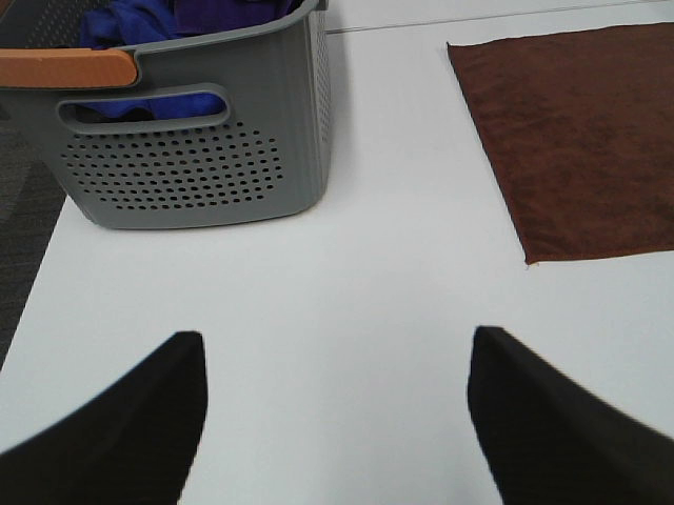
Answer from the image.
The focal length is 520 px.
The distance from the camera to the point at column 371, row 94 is 0.601 metres.
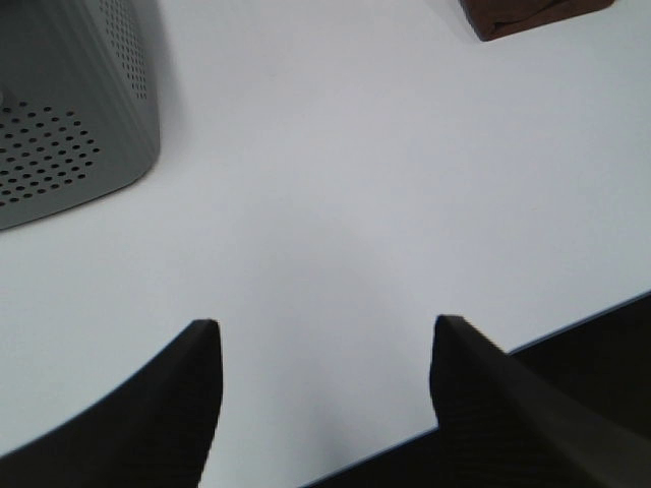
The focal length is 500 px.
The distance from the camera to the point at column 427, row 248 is 0.387 metres.
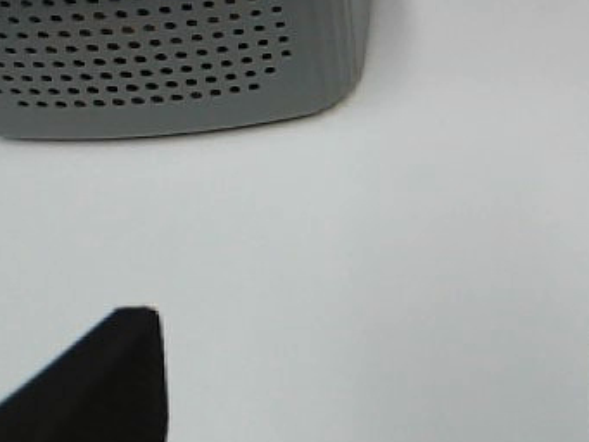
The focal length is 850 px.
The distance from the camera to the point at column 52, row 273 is 0.448 metres.
